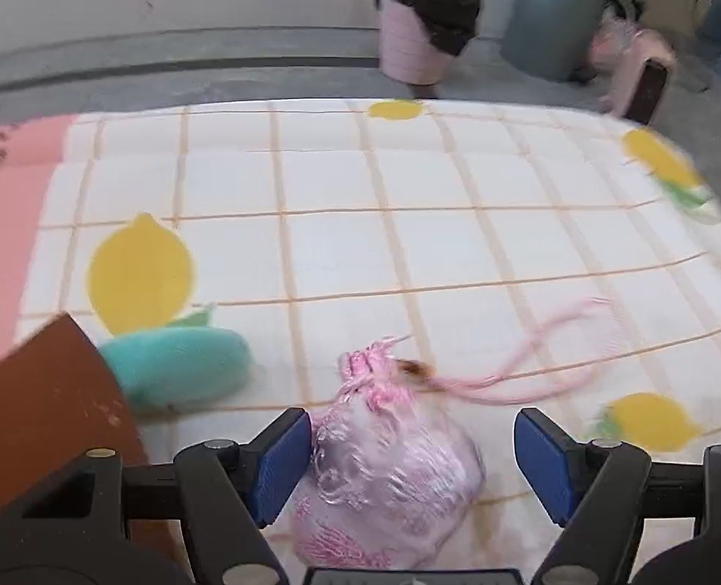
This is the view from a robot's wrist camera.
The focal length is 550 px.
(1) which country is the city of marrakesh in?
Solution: marrakesh is in morocco.
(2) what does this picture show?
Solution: A gripper with blue-padded fingers is held over a small pink and silvery drawstring pouch on a checked tablecloth printed with lemons, with a teal object and a brown item to the left.
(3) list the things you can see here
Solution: a shiny pink pouch with a cord, a rounded teal object, a brown flat-sided item, a lemon-print tablecloth, black and blue gripper fingers, and some bins on the floor behind.
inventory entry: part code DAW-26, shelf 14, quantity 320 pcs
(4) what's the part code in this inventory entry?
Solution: the part code is DAW-26.
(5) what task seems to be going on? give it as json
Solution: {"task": "picking up or placing a small pink drawstring pouch on a table", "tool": "two-fingered gripper"}
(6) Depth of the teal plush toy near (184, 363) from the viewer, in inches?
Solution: 6.3 inches.
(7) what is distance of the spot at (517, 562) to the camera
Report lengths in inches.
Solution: 6.1 inches.
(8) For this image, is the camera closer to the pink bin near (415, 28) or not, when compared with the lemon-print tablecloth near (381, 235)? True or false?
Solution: False.
